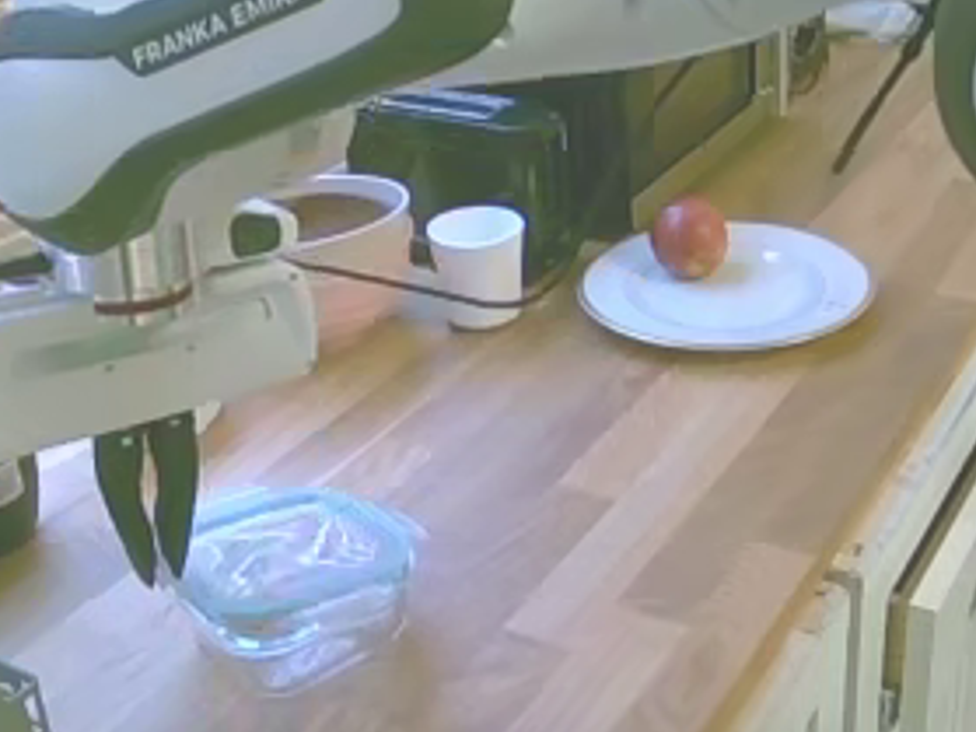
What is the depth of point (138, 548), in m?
0.755
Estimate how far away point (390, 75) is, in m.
0.476
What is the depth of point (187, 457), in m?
0.753
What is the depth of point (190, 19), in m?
0.495
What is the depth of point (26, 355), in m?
0.677
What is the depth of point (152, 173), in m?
0.524
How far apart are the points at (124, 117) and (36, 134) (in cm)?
3.8
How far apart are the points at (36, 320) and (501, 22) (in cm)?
32.7
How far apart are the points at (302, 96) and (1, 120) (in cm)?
13.1
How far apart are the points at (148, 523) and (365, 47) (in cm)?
37.6
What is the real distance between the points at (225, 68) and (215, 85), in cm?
0.8
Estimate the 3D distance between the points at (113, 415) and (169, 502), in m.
0.068
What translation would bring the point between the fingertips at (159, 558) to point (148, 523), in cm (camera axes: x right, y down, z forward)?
0.0, -2.3, -2.2
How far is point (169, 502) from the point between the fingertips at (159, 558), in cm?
3.9
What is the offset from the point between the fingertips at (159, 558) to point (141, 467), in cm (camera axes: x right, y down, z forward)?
0.0, -5.4, -3.3
